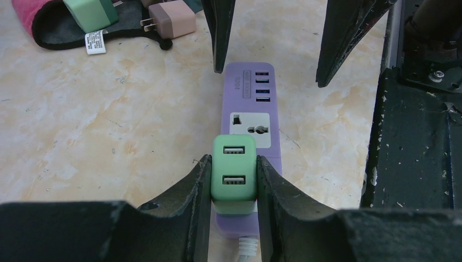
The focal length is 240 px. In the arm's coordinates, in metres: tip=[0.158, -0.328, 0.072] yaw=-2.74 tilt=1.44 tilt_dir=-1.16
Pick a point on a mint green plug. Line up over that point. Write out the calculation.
Mint green plug: at (233, 189)
Where the gripper would land: (234, 161)
Offset right in the image ≈ 0.000 m
Offset up in the image ≈ -0.023 m
Image right, in the arm's axes = (cos(yaw), sin(yaw)) = (cos(-2.74), sin(-2.74)) = (-0.920, -0.391)
Image up, in the arm's axes = (-sin(yaw), cos(yaw)) = (0.391, -0.920)
Move = offset right × image right + offset up × image up = 0.000 × (-0.920, -0.391) + (-0.023) × (0.391, -0.920) = (-0.009, 0.021) m
Goal = tip + move = (0.158, -0.328) + (-0.009, 0.021) = (0.149, -0.307) m
Distance to move = √((-0.009)² + 0.021²) = 0.023 m
Already lined up (within 0.02 m)? 0.023 ≥ 0.02, so no
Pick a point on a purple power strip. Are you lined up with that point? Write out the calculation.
Purple power strip: at (249, 89)
Where the gripper would land: (234, 161)
Offset right in the image ≈ 0.012 m
Offset up in the image ≈ 0.085 m
Image right, in the arm's axes = (cos(yaw), sin(yaw)) = (cos(-2.74), sin(-2.74)) = (-0.920, -0.391)
Image up, in the arm's axes = (-sin(yaw), cos(yaw)) = (0.391, -0.920)
Move = offset right × image right + offset up × image up = 0.012 × (-0.920, -0.391) + 0.085 × (0.391, -0.920) = (0.022, -0.083) m
Goal = tip + move = (0.158, -0.328) + (0.022, -0.083) = (0.180, -0.411) m
Distance to move = √(0.022² + (-0.083)²) = 0.086 m
Lined up (within 0.02 m)? 0.086 ≥ 0.02, so no
